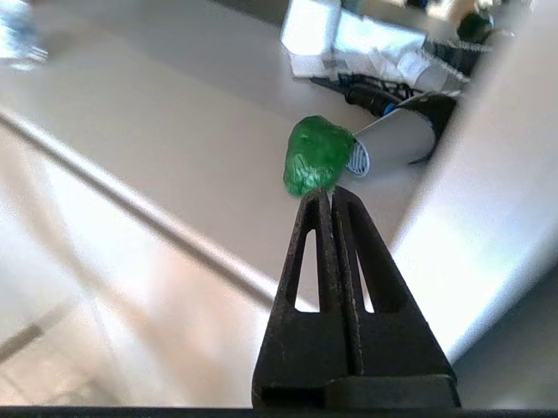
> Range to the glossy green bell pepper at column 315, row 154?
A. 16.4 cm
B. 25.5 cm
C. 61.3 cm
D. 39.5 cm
D. 39.5 cm
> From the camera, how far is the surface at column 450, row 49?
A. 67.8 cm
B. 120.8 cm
A. 67.8 cm
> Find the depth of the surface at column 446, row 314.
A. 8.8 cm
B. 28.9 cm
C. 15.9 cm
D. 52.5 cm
B. 28.9 cm
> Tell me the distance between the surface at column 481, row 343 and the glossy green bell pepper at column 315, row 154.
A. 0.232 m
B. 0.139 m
A. 0.232 m
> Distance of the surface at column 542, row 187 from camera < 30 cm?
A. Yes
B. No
A. Yes
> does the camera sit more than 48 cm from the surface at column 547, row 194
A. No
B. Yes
A. No
